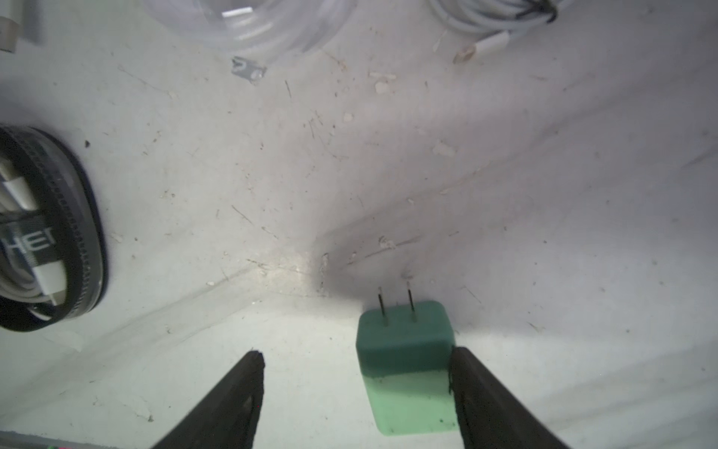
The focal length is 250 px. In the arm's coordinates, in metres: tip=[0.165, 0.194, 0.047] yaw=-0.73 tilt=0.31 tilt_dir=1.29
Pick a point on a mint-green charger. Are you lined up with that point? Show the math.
Mint-green charger: at (408, 362)
Spot straight below the gripper: (359, 343)
Error right in the image ≈ 0.020 m
Error up in the image ≈ -0.003 m
Image right, in the arm's axes = (cos(yaw), sin(yaw)) = (cos(-0.73), sin(-0.73)) = (0.745, -0.667)
Image up, in the arm's axes = (-sin(yaw), cos(yaw)) = (0.667, 0.745)
Move = error right × image right + error up × image up = 0.020 × (0.745, -0.667) + (-0.003) × (0.667, 0.745) = (0.013, -0.016) m
New position = tip + move = (0.165, 0.194) + (0.013, -0.016) = (0.178, 0.178) m
Distance to move = √(0.013² + (-0.016)²) = 0.021 m
Lined up (within 0.02 m)? 0.021 ≥ 0.02, so no
